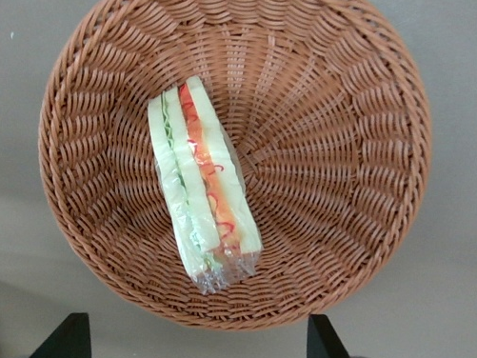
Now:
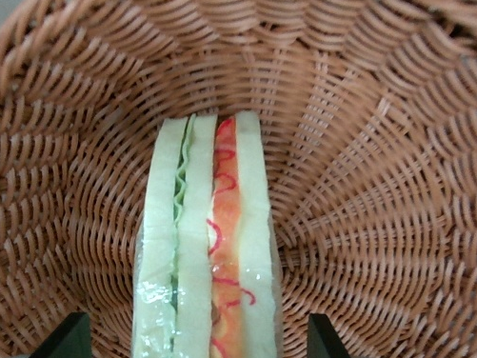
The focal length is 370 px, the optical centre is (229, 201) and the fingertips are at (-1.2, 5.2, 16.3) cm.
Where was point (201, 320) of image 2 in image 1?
[198, 186]
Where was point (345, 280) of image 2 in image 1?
[298, 182]
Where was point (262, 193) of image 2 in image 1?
[212, 115]
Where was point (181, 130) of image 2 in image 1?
[159, 102]
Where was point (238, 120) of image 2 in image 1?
[188, 83]
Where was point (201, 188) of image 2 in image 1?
[179, 126]
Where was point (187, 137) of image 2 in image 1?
[163, 104]
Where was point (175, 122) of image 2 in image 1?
[154, 99]
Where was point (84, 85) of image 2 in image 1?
[97, 100]
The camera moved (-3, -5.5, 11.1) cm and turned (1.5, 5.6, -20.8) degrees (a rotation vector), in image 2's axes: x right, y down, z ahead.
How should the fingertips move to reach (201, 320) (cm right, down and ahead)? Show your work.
Same point in image 1: (198, 186)
Lens distortion: small
Without the rotation = (198, 186) rotated by (-1.5, -5.6, 20.8) degrees = (168, 179)
Shift in y = 179 - 320 = -141 px
Pixels from centre = 179 - 201 = -22 px
Depth = (focal length * move down - pixels from centre * move ahead) / shift = (370 * (-5.5) - (-22) * 11.1) / (-141) = (-2035 - (-244.2)) / (-141) = -1790.8 / (-141) = 12.7 cm
Right of the camera = (x - centre x) * depth / focal length = (201 - 229) * 12.7 / 370 = -1.0 cm
Down from the camera = (y - centre y) * depth / focal length = (320 - 201) * 12.7 / 370 = 4.1 cm
Offset = (right, down, depth) - fingertips = (-1.0, 4.1, 12.7) - (-1.2, 5.2, 16.3) = (0.2, -1.1, -3.6) cm
Between the fingers? maybe
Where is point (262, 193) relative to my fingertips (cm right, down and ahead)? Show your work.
Same point in image 1: (212, 115)
Lens distortion: small
Without the rotation = (212, 115) rotated by (-1.5, -5.6, 20.8) degrees = (207, 118)
Shift in y = 118 - 193 = -75 px
Pixels from centre = 118 - 201 = -83 px
Depth = (focal length * move down - pixels from centre * move ahead) / shift = (370 * (-5.5) - (-83) * 11.1) / (-75) = (-2035 - (-921.3)) / (-75) = -1113.7 / (-75) = 14.8 cm
Right of the camera = (x - centre x) * depth / focal length = (262 - 229) * 14.8 / 370 = 1.3 cm
Down from the camera = (y - centre y) * depth / focal length = (193 - 201) * 14.8 / 370 = -0.3 cm
Offset = (right, down, depth) - fingertips = (1.3, -0.3, 14.8) - (-1.2, 5.2, 16.3) = (2.5, -5.5, -1.5) cm
Between the fingers? no
